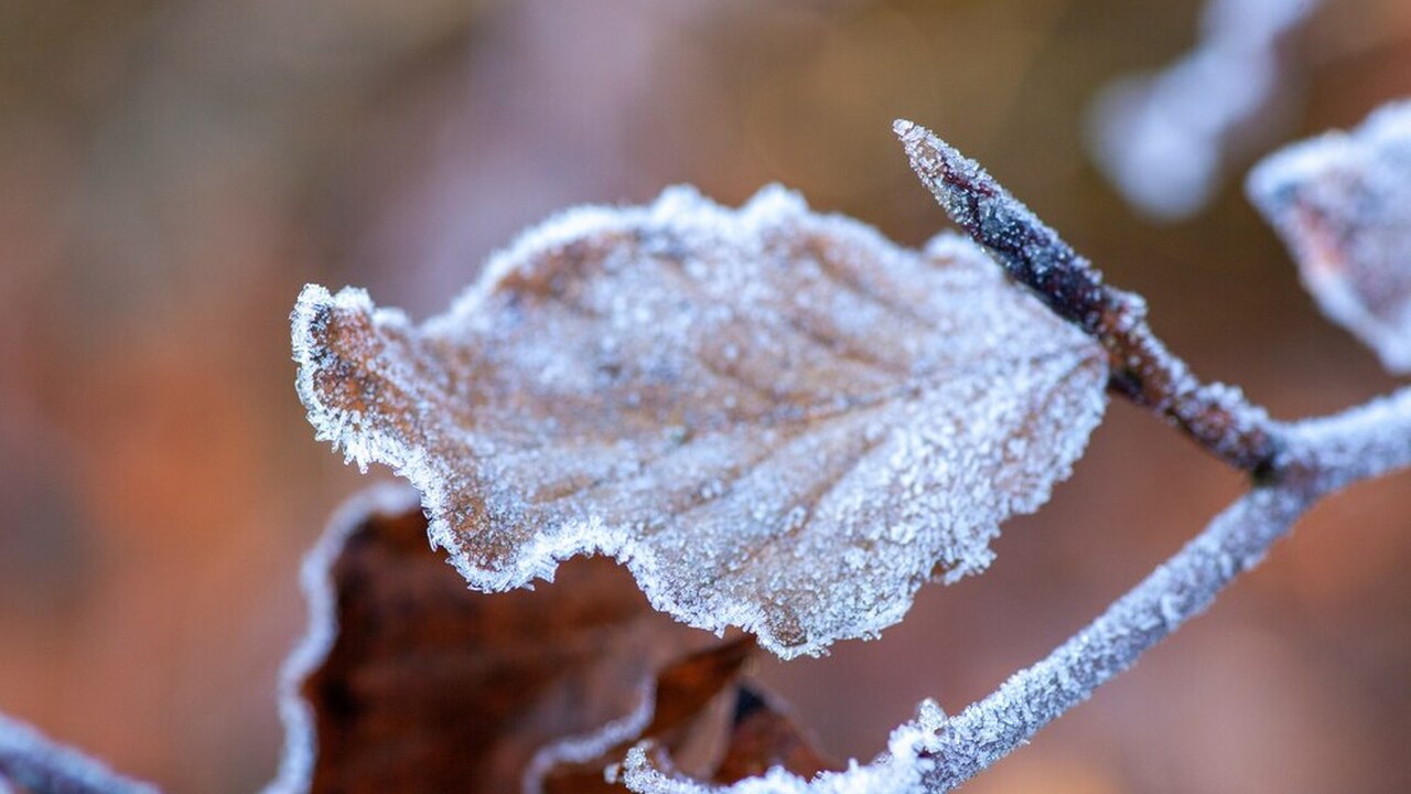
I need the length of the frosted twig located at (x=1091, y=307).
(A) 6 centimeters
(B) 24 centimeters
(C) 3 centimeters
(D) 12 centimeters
C
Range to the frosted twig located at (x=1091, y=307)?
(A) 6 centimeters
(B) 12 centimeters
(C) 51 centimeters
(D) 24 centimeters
B
